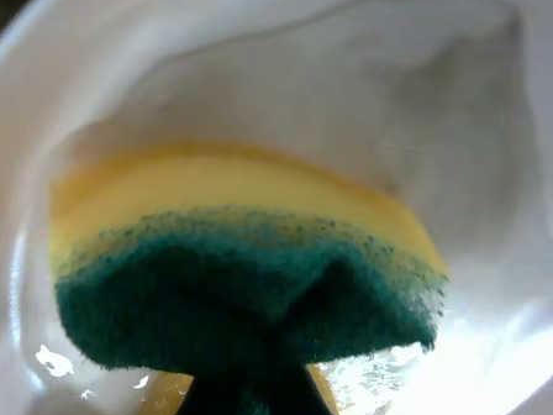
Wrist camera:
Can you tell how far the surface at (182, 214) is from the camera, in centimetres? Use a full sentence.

The surface at (182, 214) lies at roughly 7.9 centimetres from the camera.

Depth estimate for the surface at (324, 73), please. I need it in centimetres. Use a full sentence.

From the lens, the surface at (324, 73) is about 7.7 centimetres away.

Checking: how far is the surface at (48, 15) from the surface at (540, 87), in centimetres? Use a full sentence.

The straight-line distance between the surface at (48, 15) and the surface at (540, 87) is 9.6 centimetres.

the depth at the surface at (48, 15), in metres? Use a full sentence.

Seen from the camera, the surface at (48, 15) lies at a depth of 0.067 metres.

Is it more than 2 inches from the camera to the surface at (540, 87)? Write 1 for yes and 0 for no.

1

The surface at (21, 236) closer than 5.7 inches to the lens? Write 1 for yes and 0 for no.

1

